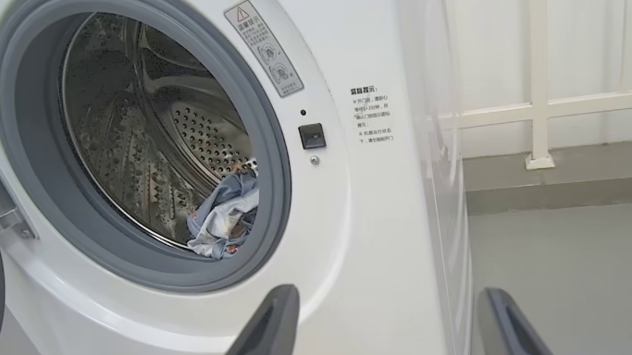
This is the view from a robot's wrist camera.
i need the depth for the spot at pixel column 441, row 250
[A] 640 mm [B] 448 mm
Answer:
[B] 448 mm
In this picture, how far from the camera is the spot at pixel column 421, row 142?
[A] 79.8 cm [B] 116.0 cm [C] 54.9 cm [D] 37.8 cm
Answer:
[D] 37.8 cm
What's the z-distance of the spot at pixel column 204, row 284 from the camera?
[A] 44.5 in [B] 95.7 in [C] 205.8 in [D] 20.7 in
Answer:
[D] 20.7 in
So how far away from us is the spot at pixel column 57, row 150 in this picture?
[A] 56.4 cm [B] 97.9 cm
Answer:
[A] 56.4 cm
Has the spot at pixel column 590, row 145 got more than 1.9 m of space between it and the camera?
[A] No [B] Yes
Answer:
[A] No
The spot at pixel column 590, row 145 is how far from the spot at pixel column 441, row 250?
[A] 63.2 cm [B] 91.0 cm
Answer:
[B] 91.0 cm
